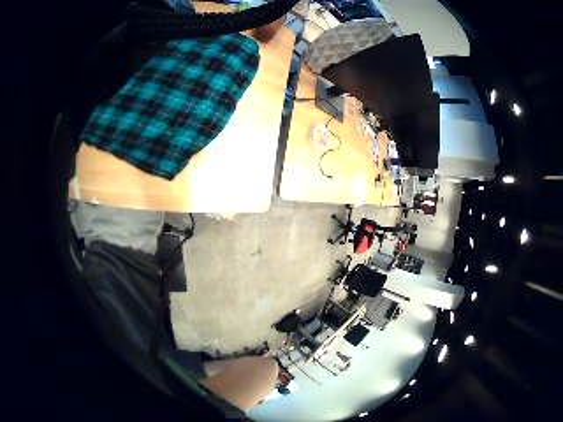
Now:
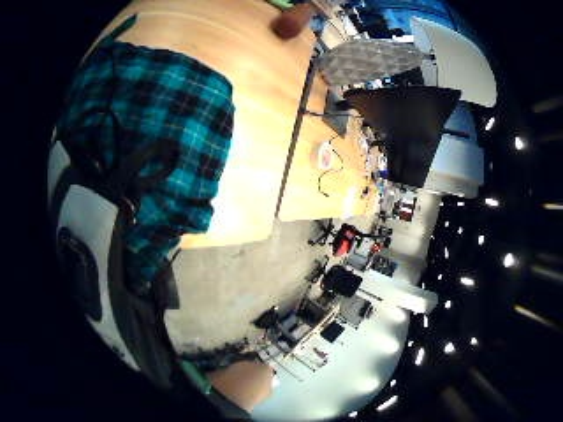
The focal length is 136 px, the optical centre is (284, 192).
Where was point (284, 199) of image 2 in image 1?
[283, 178]
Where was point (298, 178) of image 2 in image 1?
[296, 159]
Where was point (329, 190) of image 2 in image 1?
[333, 172]
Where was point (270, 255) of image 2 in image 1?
[288, 255]
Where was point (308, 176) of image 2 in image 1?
[307, 157]
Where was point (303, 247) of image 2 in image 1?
[323, 246]
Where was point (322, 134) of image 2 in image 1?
[317, 118]
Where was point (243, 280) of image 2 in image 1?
[262, 280]
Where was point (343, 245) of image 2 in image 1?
[364, 241]
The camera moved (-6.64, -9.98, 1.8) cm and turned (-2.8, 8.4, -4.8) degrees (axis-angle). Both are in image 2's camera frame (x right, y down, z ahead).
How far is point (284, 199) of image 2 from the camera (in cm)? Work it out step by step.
In image 1: (283, 178)
Lens distortion: small
Corrected for the turn = (283, 178) rotated by (2.8, -8.4, 4.8) degrees = (264, 170)
Parallax in y = 170 - 199 = -29 px
Pixels from centre = 170 - 192 = -22 px
Depth = (focal length × move down - pixels from centre × move ahead) / parallax = (136 × (-9.98) - (-22) × 1.8) / (-29) = (-1357.28 - (-39.6)) / (-29) = -1317.68 / (-29) = 45.4 cm
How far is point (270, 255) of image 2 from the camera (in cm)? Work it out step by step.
In image 1: (288, 255)
Lens distortion: small
Corrected for the turn = (288, 255) rotated by (2.8, -8.4, 4.8) degrees = (263, 247)
Parallax in y = 247 - 255 = -8 px, too small to triangulate
Depth ≈ 155.4 cm
